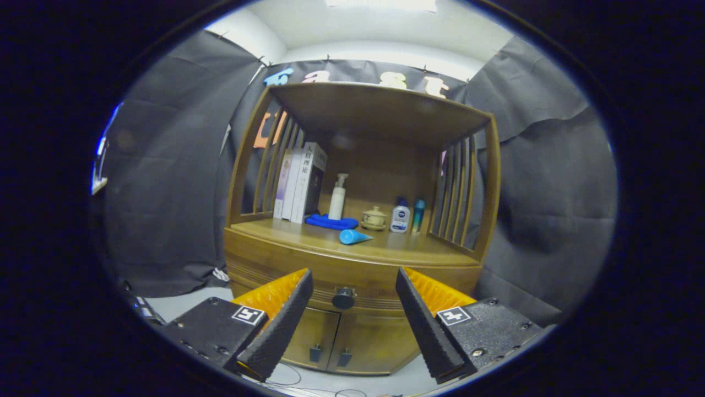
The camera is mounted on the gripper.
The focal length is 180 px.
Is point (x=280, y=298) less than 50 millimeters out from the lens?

Nope.

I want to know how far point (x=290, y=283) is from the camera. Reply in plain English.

I'd say 112 millimeters.

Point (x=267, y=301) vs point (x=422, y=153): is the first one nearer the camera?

Yep.

